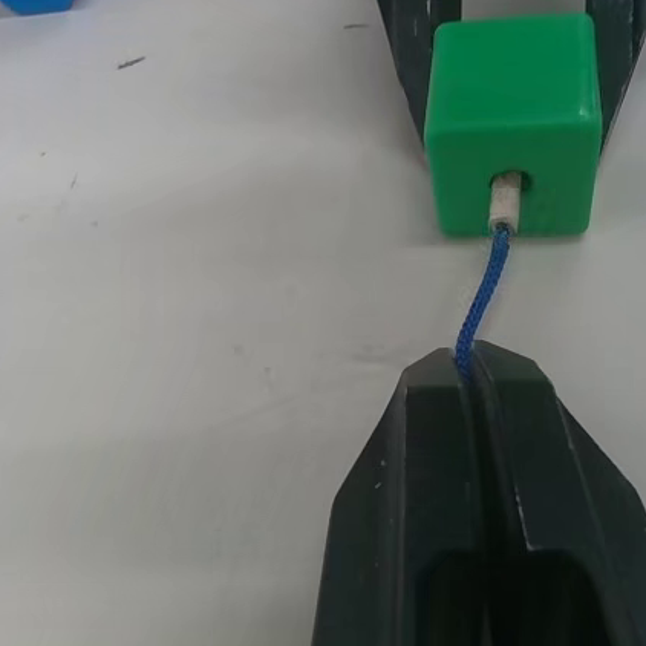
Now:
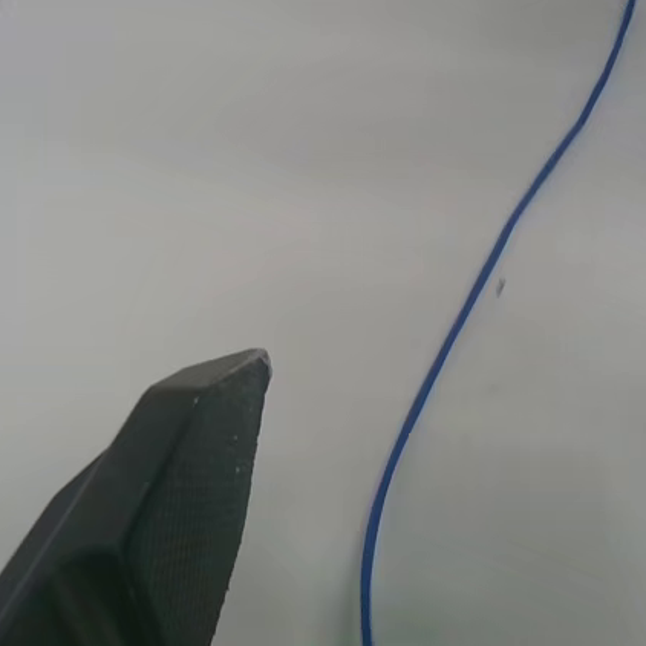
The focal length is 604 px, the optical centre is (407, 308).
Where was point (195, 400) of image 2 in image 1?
on the gripper
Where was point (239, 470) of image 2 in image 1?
on the gripper
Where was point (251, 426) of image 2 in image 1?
on the gripper
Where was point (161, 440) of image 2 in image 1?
on the gripper
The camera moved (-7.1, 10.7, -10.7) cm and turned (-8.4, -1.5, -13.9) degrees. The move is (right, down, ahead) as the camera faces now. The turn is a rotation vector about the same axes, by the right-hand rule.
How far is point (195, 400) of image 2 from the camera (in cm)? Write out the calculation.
Same point in image 1: it moves with the camera, so can't triangulate
Depth by eye ~ 7.3 cm
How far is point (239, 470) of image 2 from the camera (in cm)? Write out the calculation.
Same point in image 1: it moves with the camera, so can't triangulate
Depth by eye ~ 8.6 cm
